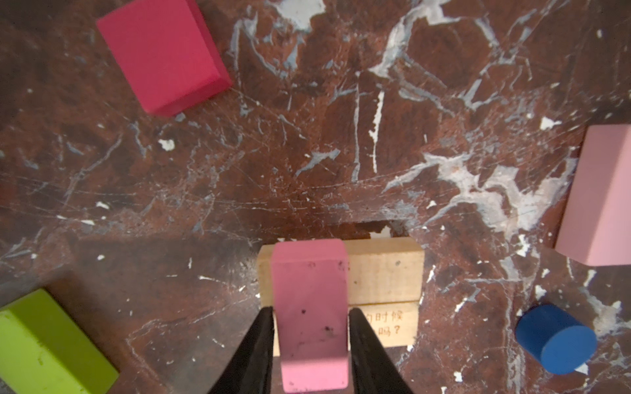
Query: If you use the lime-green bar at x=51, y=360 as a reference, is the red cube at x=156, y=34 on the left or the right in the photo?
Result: Right.
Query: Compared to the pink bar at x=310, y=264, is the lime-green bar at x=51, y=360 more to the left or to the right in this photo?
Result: Left.
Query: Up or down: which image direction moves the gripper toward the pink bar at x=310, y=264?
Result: Up.
